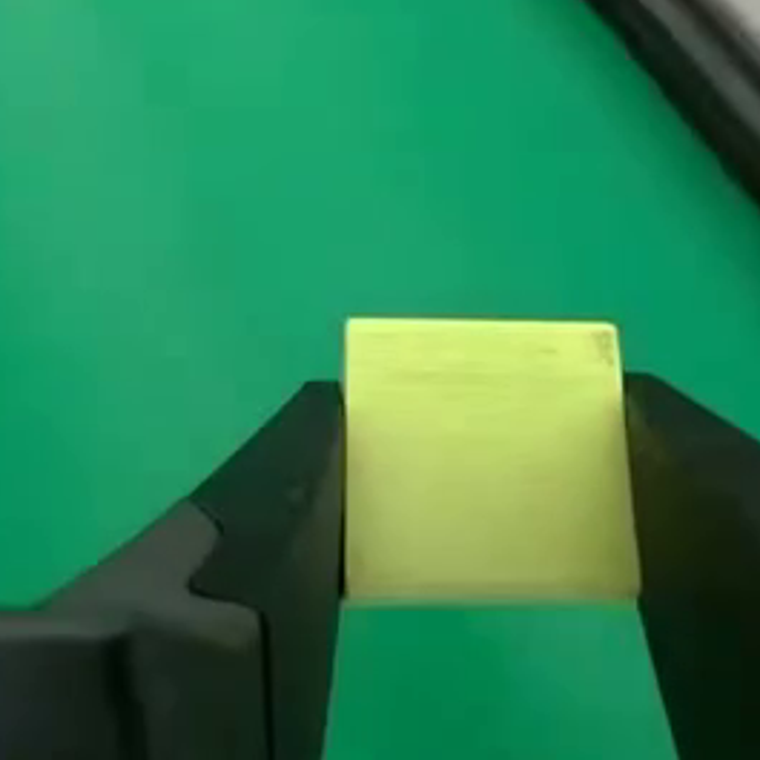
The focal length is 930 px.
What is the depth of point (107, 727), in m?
0.037
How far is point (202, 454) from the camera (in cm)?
19.2
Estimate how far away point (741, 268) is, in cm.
21.3
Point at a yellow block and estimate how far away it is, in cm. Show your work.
Pixel: (491, 514)
Edges: (491, 322), (491, 597)
Size in the image = 597 - 322 = 275 px
Physical size: about 3.0 cm
Distance from the camera = focal length * physical size / size in the image = 930 * 3.0 / 275 = 10.1 cm
